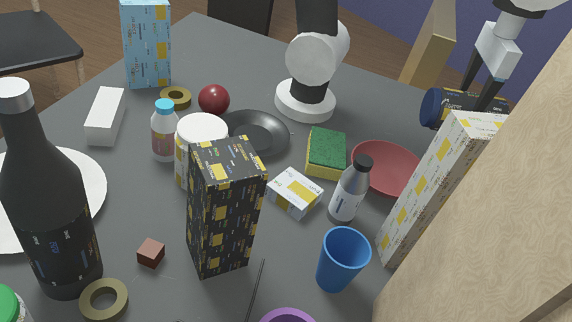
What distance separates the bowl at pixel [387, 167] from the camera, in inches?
31.9 in.
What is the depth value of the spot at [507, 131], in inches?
13.4 in.
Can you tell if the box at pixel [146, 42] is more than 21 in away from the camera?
Yes.
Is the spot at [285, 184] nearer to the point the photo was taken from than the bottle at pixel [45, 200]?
No.
